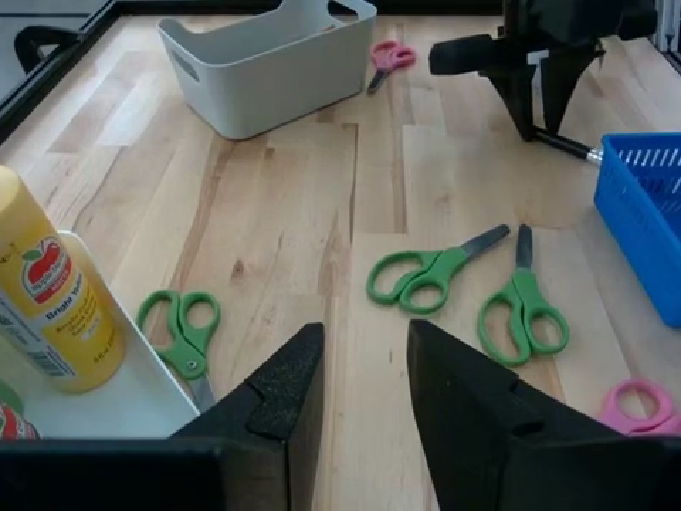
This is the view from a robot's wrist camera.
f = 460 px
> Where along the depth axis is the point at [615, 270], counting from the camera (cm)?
Roughly 34.0 centimetres
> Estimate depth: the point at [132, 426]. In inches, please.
Roughly 10.2 inches
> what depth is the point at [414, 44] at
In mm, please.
Roughly 588 millimetres
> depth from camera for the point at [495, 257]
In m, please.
Roughly 0.349 metres
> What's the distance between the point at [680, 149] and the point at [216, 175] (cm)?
Roughly 37.9 centimetres
